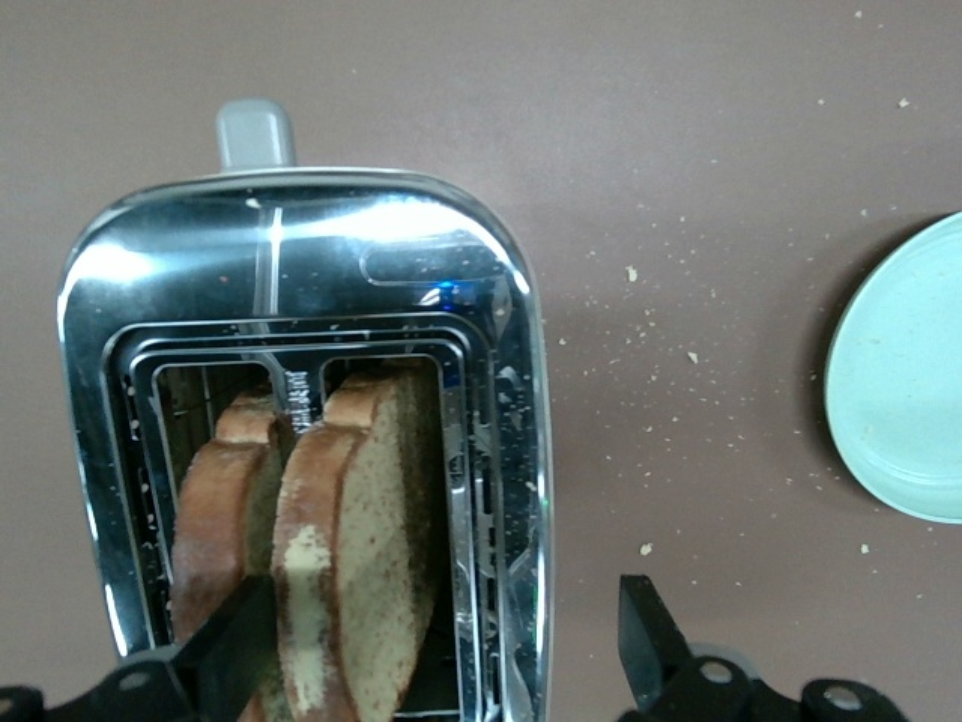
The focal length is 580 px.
Operator: My fingers need to get to the toaster. Left or right, up or down, forward or back, by how much each, in cm? Roughly is fine.
Robot: Left 5 cm, up 9 cm, forward 1 cm.
Operator: How much must you move, and which ways, to put your fingers on the blue plate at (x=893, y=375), in cm? Roughly is fine.
Robot: Right 27 cm, up 4 cm, forward 20 cm.
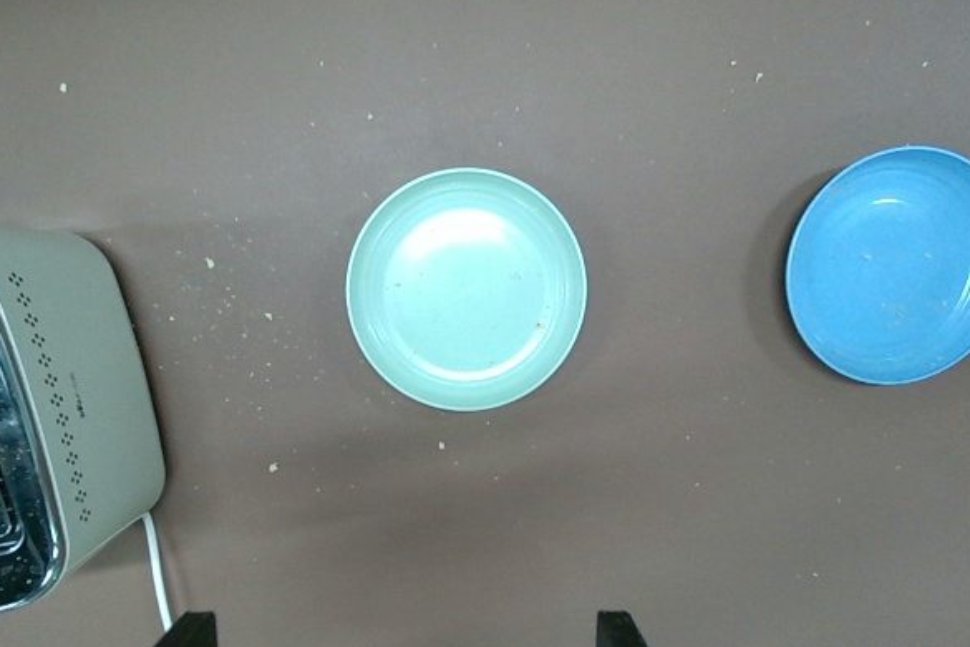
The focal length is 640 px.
Operator: My fingers need to get to the toaster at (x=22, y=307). Left or right, up or down, forward or back, by how much each, in cm? Roughly is fine.
Robot: Left 26 cm, up 9 cm, forward 24 cm.
